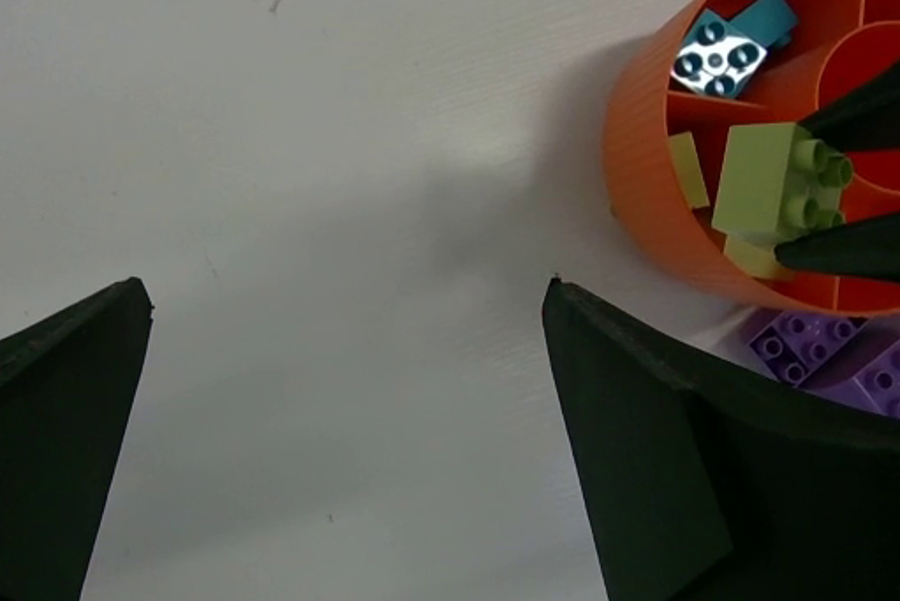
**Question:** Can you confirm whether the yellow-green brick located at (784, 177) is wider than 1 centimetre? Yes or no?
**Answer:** Yes

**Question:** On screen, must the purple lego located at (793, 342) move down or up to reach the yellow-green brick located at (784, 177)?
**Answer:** Up

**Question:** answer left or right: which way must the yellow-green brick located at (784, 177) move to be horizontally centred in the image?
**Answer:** Left

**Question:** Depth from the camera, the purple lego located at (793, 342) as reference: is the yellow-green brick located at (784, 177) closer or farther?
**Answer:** Closer

